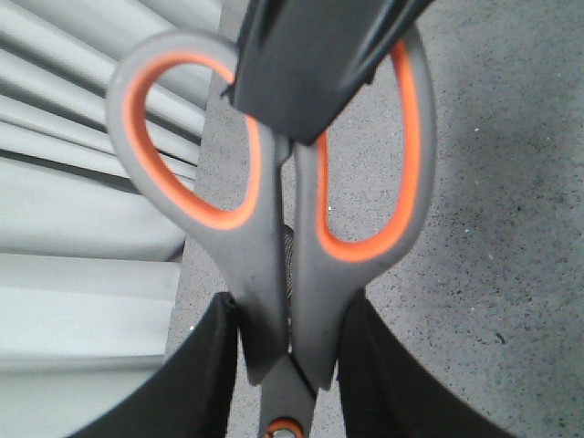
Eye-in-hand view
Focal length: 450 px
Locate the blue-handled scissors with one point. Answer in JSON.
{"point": null}
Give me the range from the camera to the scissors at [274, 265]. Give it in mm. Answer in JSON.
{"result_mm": 100}
